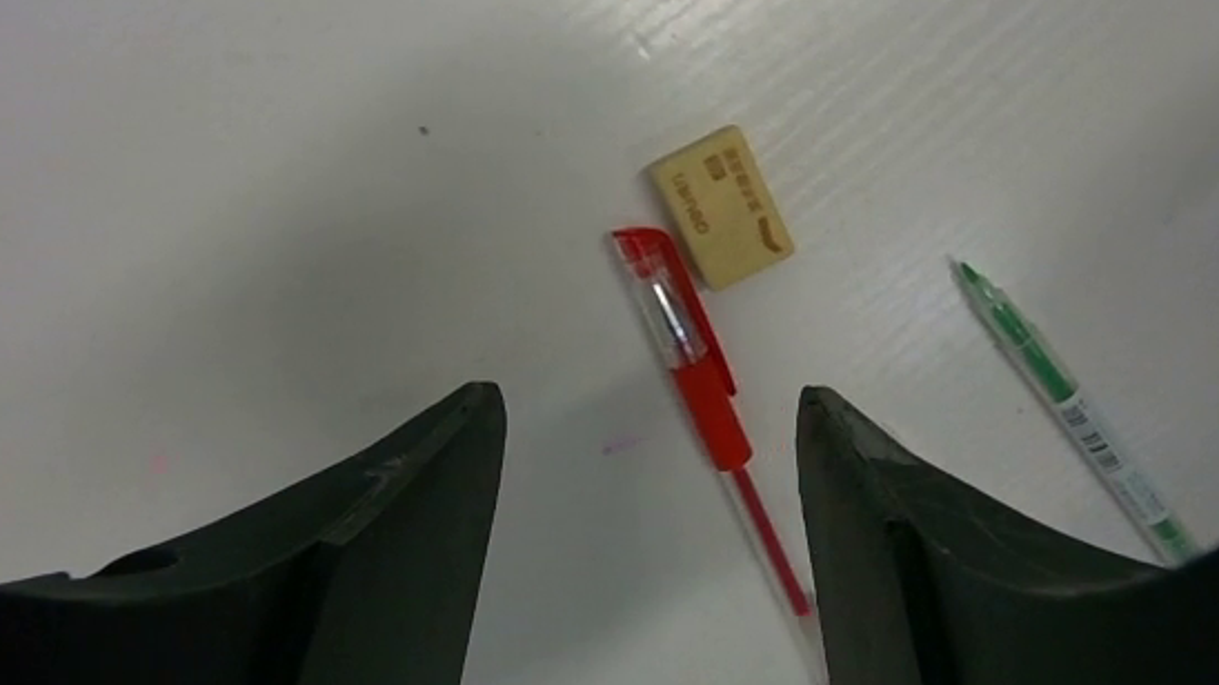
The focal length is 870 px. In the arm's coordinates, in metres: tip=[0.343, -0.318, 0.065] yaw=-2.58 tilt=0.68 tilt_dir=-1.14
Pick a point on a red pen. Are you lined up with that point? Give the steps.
Red pen: pixel (661, 283)
Spot straight below the gripper: (627, 319)
Offset right in the image ≈ 0.008 m
Offset up in the image ≈ 0.009 m
Image right, in the arm's axes = (cos(yaw), sin(yaw)) = (cos(-2.58), sin(-2.58)) = (-0.846, -0.533)
Image up, in the arm's axes = (-sin(yaw), cos(yaw)) = (0.533, -0.846)
Move = offset right × image right + offset up × image up = 0.008 × (-0.846, -0.533) + 0.009 × (0.533, -0.846) = (-0.002, -0.012) m
New position = tip + move = (0.343, -0.318) + (-0.002, -0.012) = (0.341, -0.330) m
Distance to move = √((-0.002)² + (-0.012)²) = 0.012 m
Lined up (within 0.02 m)? 0.012 < 0.02, so yes
